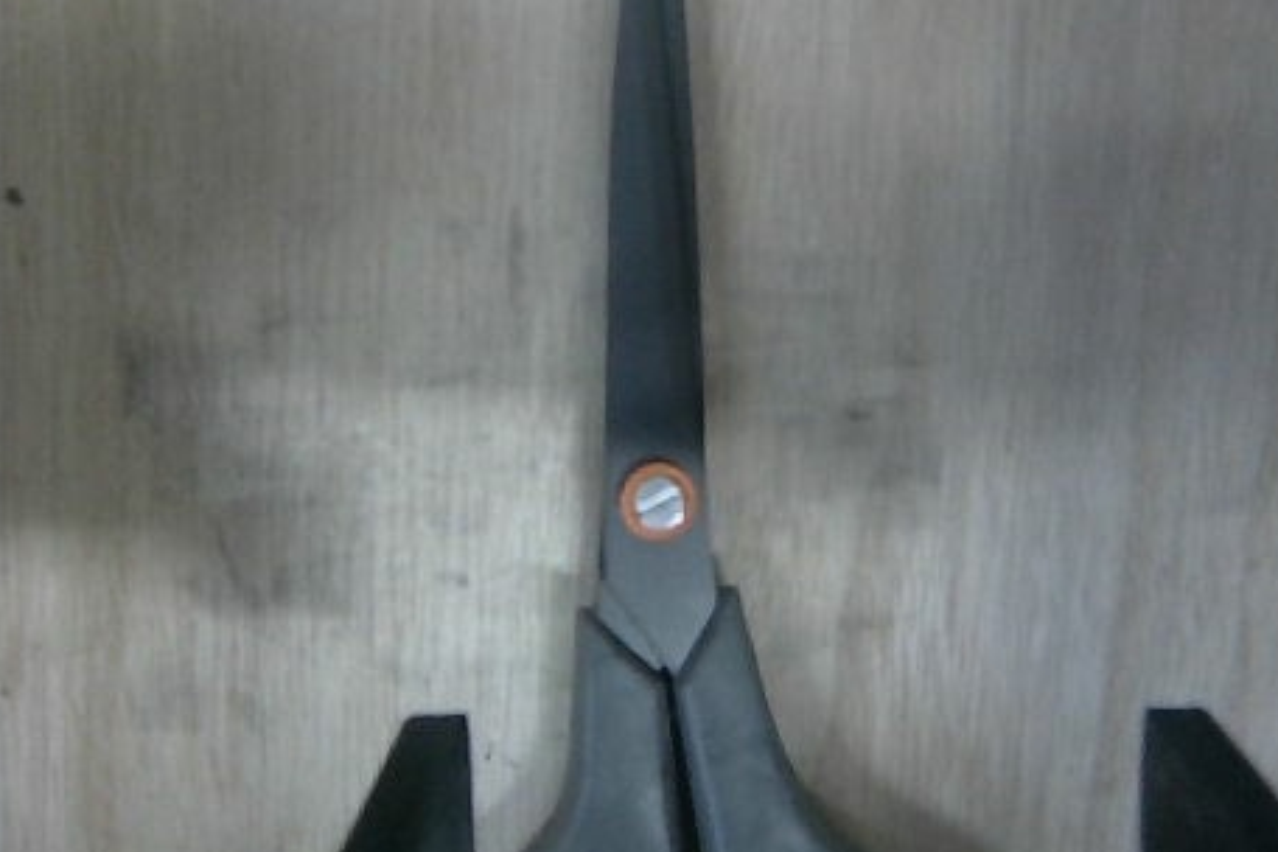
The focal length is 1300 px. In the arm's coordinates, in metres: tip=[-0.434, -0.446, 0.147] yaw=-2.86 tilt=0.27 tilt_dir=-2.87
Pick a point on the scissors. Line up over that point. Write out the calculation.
Scissors: at (682, 833)
Going straight down, the gripper lands at: (745, 686)
Gap right in the picture ≈ -0.008 m
Gap up in the picture ≈ -0.022 m
Picture right, in the arm's axes = (cos(yaw), sin(yaw)) = (cos(-2.86), sin(-2.86)) = (-0.961, -0.278)
Picture up, in the arm's axes = (-sin(yaw), cos(yaw)) = (0.278, -0.961)
Move = gap right · picture right + gap up · picture up = -0.008 · (-0.961, -0.278) + (-0.022) · (0.278, -0.961) = (0.002, 0.023) m
Goal = tip + move = (-0.434, -0.446) + (0.002, 0.023) = (-0.432, -0.423) m
Distance to move = √(0.002² + 0.023²) = 0.023 m
Lined up before the move (within 0.02 m)? 0.023 ≥ 0.02, so no
